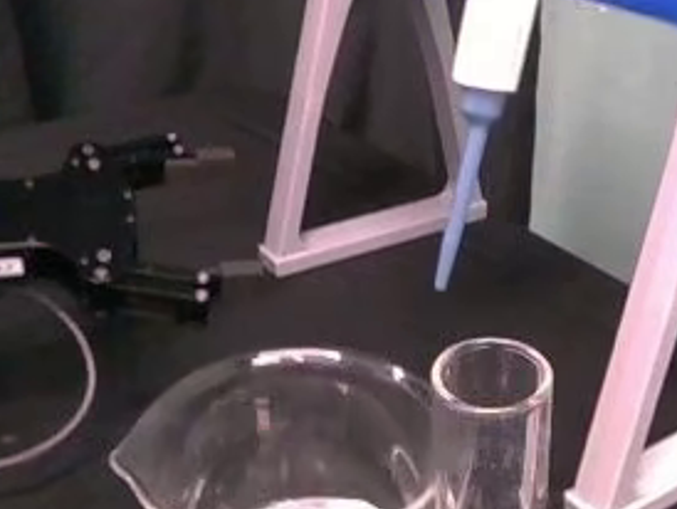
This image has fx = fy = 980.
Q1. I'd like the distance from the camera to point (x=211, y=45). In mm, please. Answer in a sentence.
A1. The distance from the camera to point (x=211, y=45) is 901 mm.

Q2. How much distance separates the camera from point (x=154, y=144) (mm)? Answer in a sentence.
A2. The range from the camera to point (x=154, y=144) is 476 mm.

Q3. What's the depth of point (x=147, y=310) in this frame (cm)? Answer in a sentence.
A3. The z-distance from the camera to point (x=147, y=310) is 42.5 cm.

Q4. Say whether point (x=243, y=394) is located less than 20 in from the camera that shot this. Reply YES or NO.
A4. YES

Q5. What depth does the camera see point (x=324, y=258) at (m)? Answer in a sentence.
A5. Looking through the camera, point (x=324, y=258) is about 0.623 m away.

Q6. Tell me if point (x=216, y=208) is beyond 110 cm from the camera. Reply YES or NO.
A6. NO

